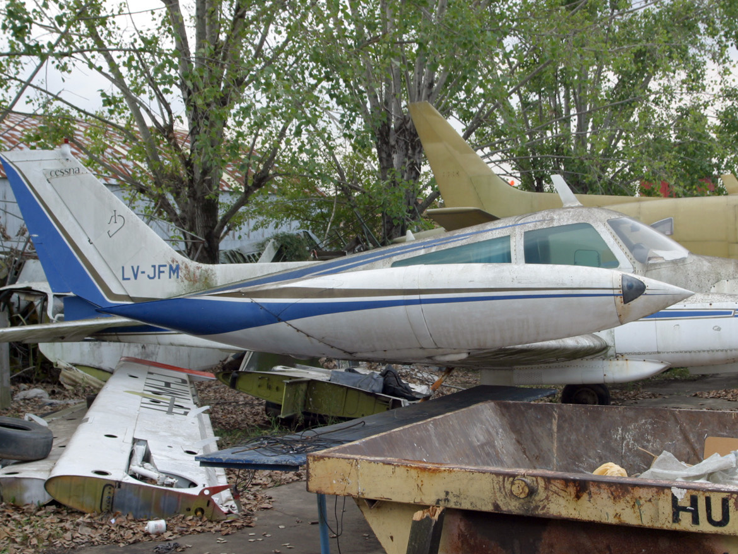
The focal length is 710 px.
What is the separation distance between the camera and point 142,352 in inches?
459

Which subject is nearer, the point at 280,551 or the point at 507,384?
the point at 280,551

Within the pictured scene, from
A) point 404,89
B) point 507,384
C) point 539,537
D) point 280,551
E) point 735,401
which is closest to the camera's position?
point 539,537

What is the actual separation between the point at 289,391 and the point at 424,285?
9.58 ft

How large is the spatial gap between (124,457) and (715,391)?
970 cm

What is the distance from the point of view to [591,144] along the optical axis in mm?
17340

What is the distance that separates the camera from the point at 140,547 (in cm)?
499

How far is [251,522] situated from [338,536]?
0.82m

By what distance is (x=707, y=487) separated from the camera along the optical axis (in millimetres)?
2320

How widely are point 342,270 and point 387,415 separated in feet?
9.90

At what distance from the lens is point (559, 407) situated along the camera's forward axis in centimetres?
445

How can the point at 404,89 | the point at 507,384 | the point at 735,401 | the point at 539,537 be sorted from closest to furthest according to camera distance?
the point at 539,537, the point at 507,384, the point at 735,401, the point at 404,89

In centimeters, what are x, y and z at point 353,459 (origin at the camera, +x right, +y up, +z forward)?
(-6, -75, 292)

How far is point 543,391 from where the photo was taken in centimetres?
689

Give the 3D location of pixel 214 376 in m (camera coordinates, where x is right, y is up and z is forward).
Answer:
(-2.05, -1.34, 9.70)

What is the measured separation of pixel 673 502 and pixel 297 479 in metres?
5.13

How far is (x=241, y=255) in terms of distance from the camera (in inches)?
792

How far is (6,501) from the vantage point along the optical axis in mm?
5605

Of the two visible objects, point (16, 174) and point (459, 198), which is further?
point (459, 198)

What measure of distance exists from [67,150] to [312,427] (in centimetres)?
496

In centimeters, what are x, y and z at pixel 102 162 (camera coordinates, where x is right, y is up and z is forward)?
(-536, 230, 1489)

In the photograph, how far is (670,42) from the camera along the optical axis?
2075 cm

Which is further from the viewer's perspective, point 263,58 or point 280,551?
point 263,58
